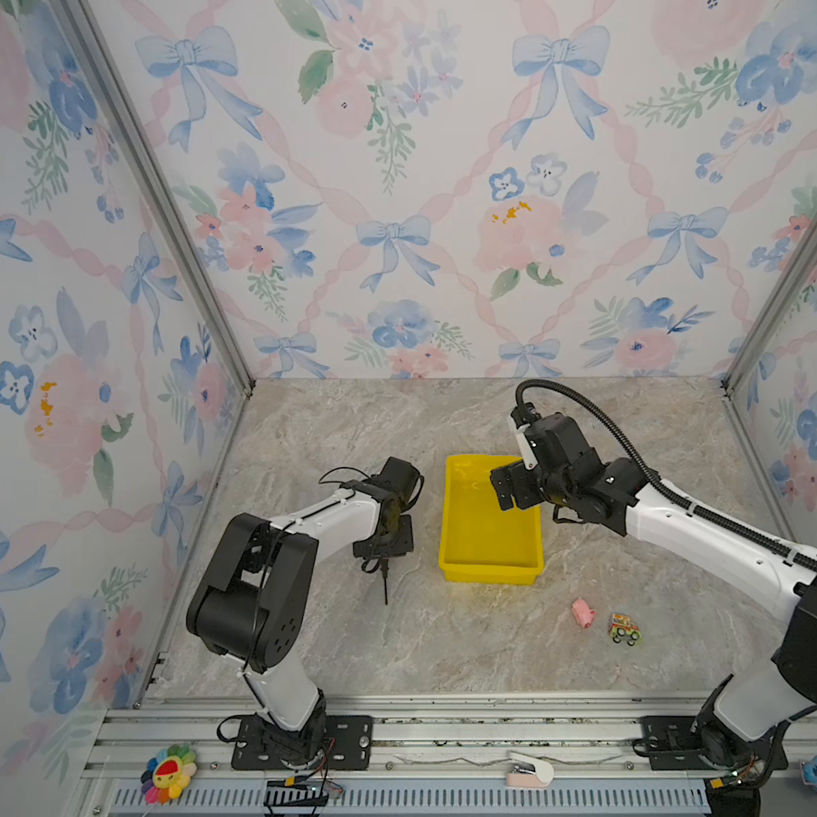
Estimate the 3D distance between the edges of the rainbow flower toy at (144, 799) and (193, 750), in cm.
7.8
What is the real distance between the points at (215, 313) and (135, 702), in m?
0.737
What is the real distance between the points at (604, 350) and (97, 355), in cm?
98.5
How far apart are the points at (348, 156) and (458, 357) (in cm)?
48.6
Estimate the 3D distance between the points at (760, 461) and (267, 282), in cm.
113.5
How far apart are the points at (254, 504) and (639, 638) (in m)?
0.756
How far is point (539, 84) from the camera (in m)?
0.791
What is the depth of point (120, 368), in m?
0.816
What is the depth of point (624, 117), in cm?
82.4
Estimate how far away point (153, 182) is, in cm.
85.9
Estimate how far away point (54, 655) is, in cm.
67.0
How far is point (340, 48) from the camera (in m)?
0.750
